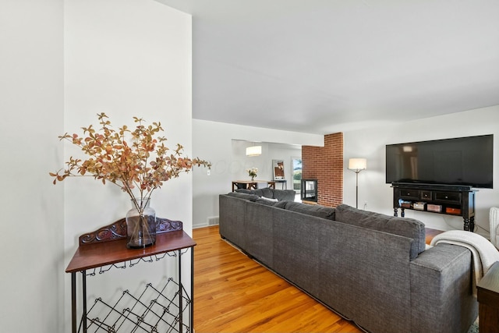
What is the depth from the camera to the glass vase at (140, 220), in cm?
106.9
